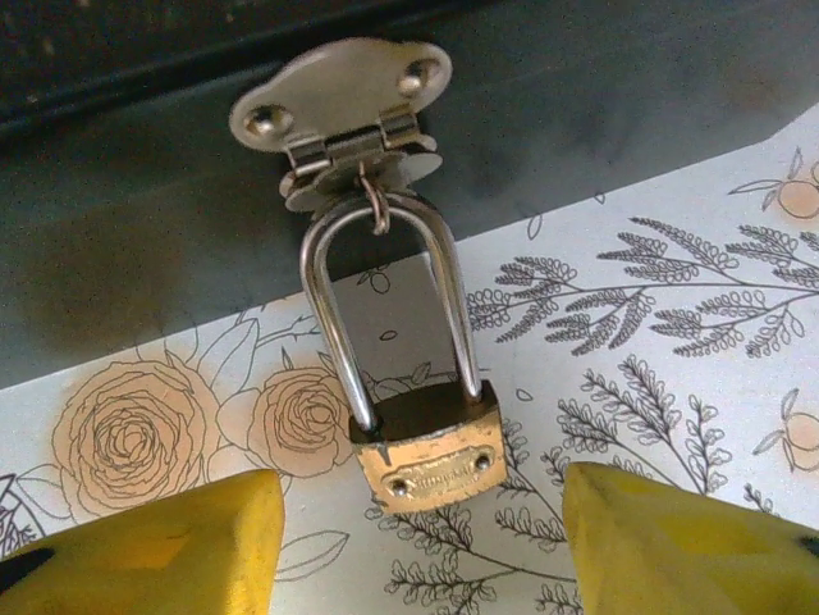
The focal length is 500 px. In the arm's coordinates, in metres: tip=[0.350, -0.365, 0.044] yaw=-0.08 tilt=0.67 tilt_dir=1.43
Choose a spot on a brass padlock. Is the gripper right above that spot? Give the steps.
Brass padlock: at (428, 445)
Spot straight below the gripper: (421, 486)
Offset right in the picture ≈ 0.000 m
Offset up in the picture ≈ 0.008 m
Picture right, in the arm's axes = (cos(yaw), sin(yaw)) = (cos(-0.08), sin(-0.08)) = (0.997, -0.080)
Picture up, in the arm's axes = (-sin(yaw), cos(yaw)) = (0.080, 0.997)
Move = offset right × picture right + offset up × picture up = 0.000 × (0.997, -0.080) + 0.008 × (0.080, 0.997) = (0.001, 0.008) m
New position = tip + move = (0.350, -0.365) + (0.001, 0.008) = (0.351, -0.357) m
Length of the move = √(0.001² + 0.008²) = 0.008 m
Lined up (within 0.02 m)? 0.008 < 0.02, so yes
